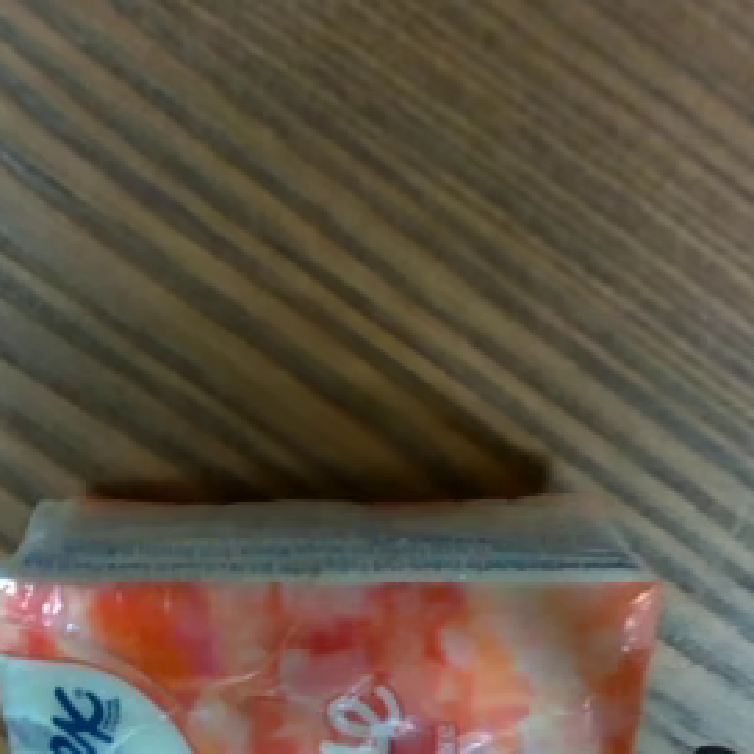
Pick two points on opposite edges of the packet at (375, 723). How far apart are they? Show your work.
Physical size ≈ 7.1 cm
Opposite edges: (6, 723), (636, 723)
Size in pixels = 636 - 6 = 630 px
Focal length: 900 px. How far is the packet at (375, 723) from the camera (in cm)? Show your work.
Depth = focal length × physical size / size in pixels = 900 × 7.1 / 630 = 10.1 cm
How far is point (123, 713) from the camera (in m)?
0.102
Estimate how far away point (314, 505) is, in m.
0.116
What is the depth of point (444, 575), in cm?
9.5
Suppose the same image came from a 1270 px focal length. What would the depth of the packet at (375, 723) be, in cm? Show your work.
Depth = focal length × physical size / size in pixels = 1270 × 7.1 / 630 = 14.3 cm
